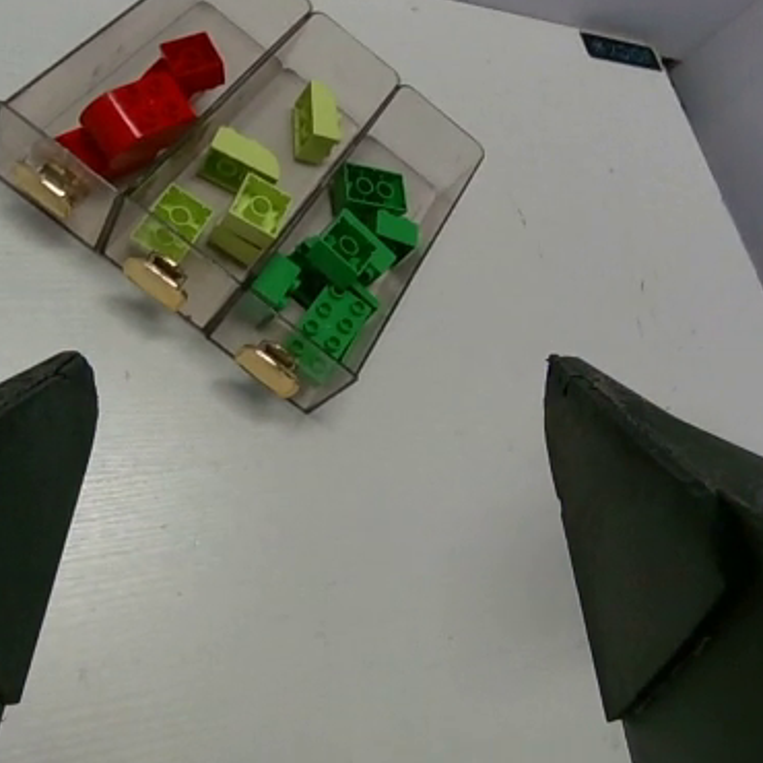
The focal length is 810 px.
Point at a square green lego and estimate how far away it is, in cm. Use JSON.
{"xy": [258, 213], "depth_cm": 49.5}
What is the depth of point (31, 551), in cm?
12.0
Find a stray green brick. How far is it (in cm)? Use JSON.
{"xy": [316, 120], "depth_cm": 55.3}
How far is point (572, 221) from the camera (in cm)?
68.0
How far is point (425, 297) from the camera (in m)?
0.571
